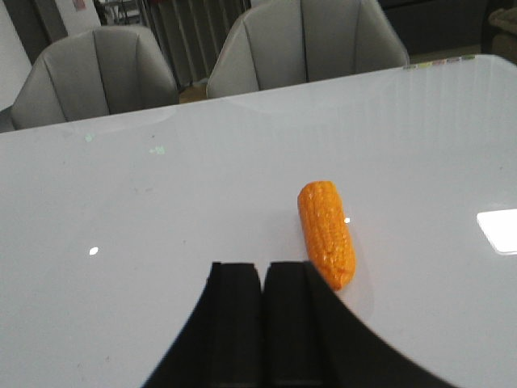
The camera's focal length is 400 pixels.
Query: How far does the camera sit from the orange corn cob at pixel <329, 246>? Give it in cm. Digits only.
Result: 33.3
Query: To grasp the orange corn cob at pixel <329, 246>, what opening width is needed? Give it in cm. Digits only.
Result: 3.8
